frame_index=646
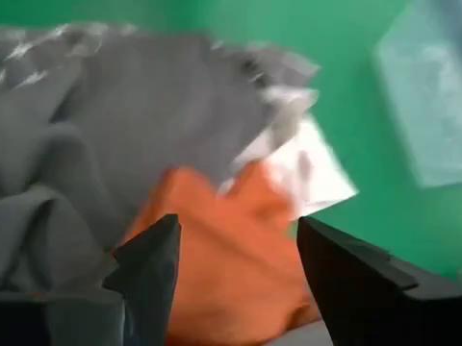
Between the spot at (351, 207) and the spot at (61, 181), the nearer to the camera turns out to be the spot at (61, 181).
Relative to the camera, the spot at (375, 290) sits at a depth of 7 centimetres.
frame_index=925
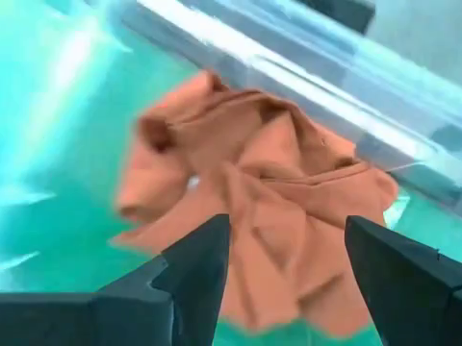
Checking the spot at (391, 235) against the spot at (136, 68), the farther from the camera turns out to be the spot at (136, 68).
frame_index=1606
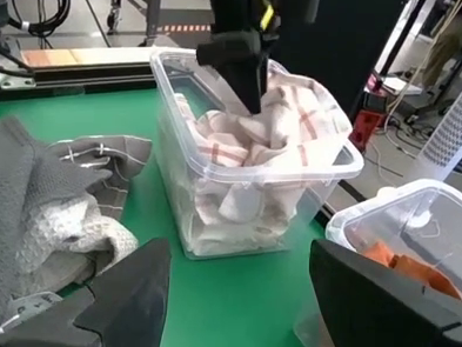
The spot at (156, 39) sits 310 centimetres from the camera.
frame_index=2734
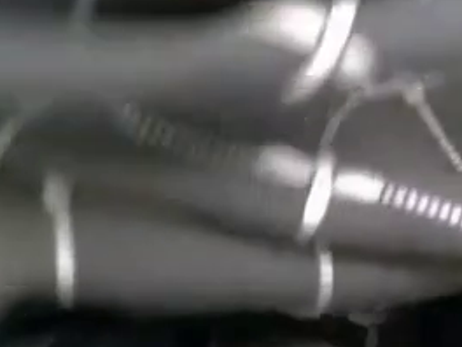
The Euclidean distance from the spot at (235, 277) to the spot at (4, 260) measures 3 centimetres.
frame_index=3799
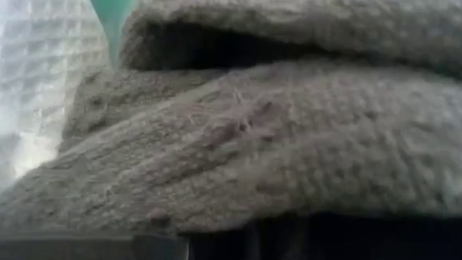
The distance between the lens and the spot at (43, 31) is 14 centimetres.
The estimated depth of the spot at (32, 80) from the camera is 14 centimetres.
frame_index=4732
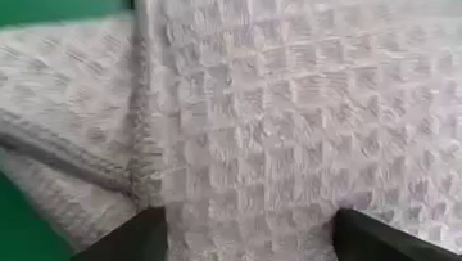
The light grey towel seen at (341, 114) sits 10 centimetres from the camera.
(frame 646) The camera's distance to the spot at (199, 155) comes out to 21 centimetres.
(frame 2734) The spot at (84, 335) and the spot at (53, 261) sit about 1 centimetre from each other.
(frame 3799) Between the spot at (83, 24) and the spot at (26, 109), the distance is 5 centimetres.
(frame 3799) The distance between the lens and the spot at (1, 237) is 4 centimetres.
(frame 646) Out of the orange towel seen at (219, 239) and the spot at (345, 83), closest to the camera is the orange towel seen at (219, 239).
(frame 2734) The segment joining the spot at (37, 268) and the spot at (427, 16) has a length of 5 centimetres.
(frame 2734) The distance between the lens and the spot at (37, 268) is 7 centimetres.
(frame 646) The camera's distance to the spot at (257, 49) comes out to 30 centimetres.
